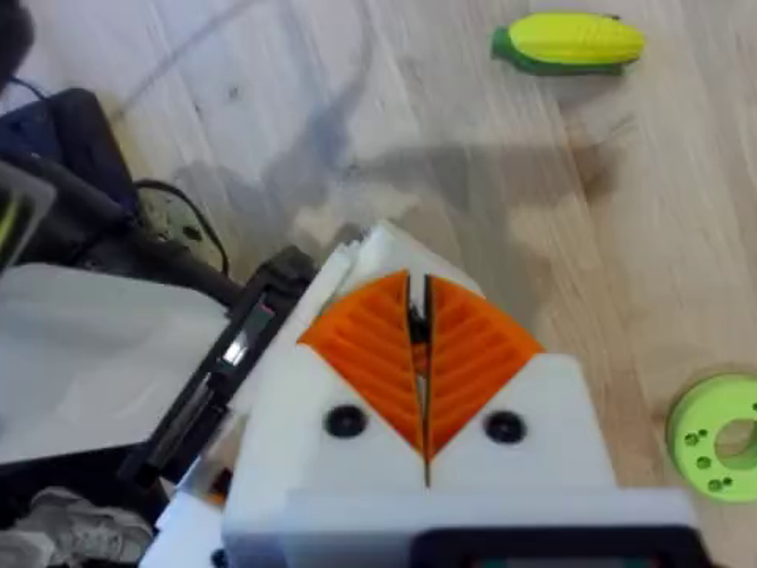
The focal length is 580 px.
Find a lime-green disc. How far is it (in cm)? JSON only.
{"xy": [742, 478], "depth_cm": 39.4}
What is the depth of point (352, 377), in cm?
15.3
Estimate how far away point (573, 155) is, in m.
0.382
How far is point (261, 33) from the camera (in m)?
0.374
